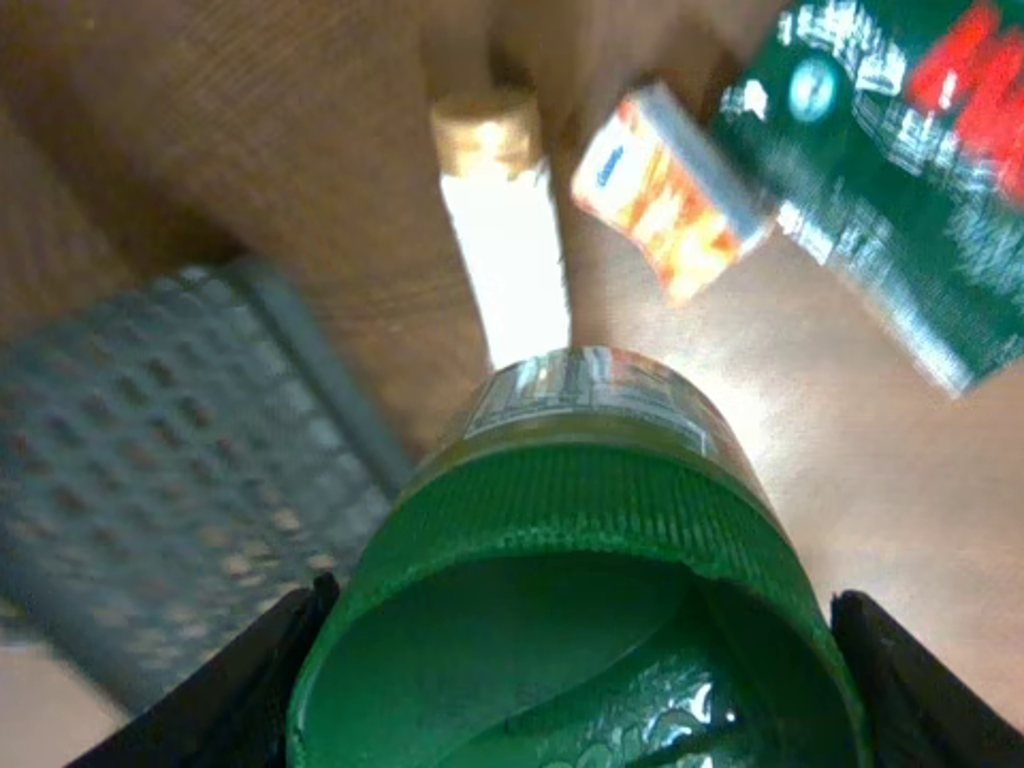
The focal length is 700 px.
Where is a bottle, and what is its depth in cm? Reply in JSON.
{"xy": [493, 163], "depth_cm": 29.4}
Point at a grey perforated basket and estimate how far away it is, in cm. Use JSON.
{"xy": [152, 466], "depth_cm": 45.4}
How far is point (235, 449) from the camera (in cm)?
49.7
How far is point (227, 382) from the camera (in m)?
0.498
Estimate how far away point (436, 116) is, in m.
0.296
